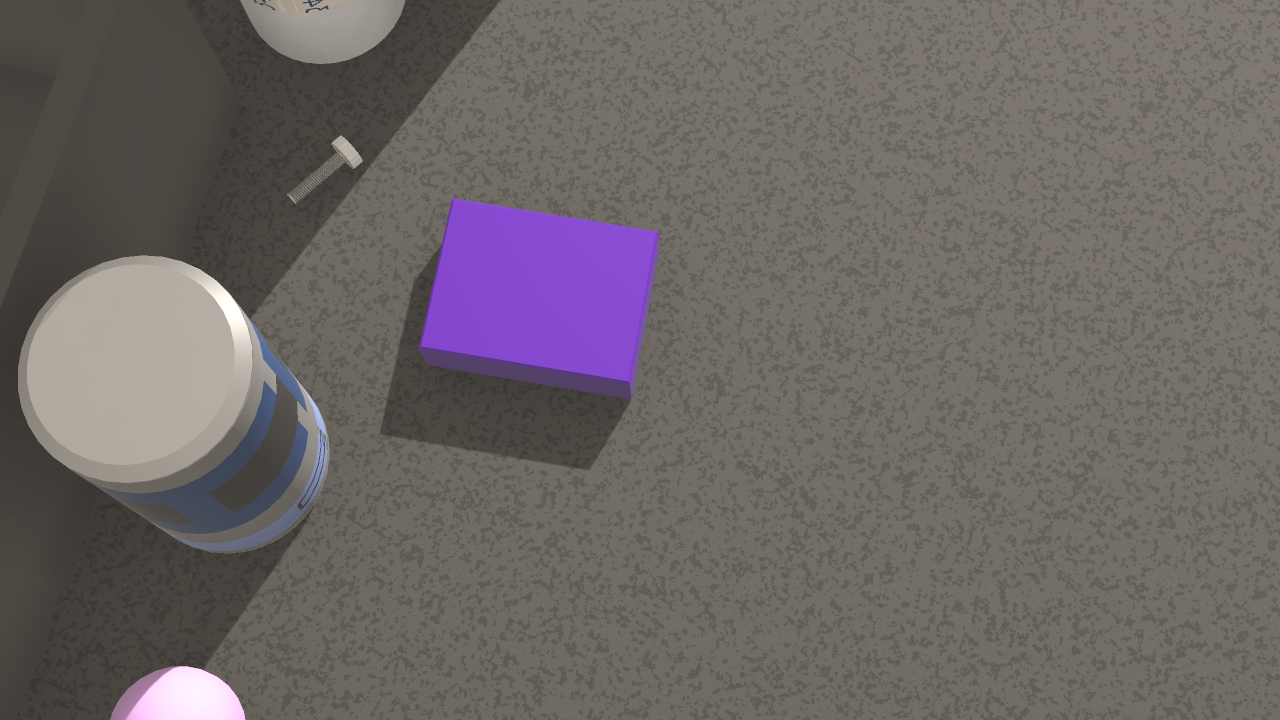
Q1. The box near (x=540, y=298): more than 30 centimetres from the lens or not?
A1. Yep

Q2. The can near (x=173, y=404): more than 40 centimetres from the lens or not?
A2. Yep

Q3. The bolt near (x=328, y=168): more than 150 centimetres from the lens or not?
A3. Nope

Q4. Point (x=266, y=366): more than 100 centimetres from the lens or not?
A4. Nope

Q5. Point (x=5, y=702): more than 20 centimetres from the lens or not?
A5. Yep

Q6. Point (x=314, y=388): more than 20 centimetres from the lens or not?
A6. Yep

Q7. If I'm looking through this camera, how far away is point (x=127, y=318)?
A7. About 50.0 centimetres

Q8. distance from the bolt near (x=328, y=168) to the can near (x=173, y=404)?
A8. About 16.4 centimetres

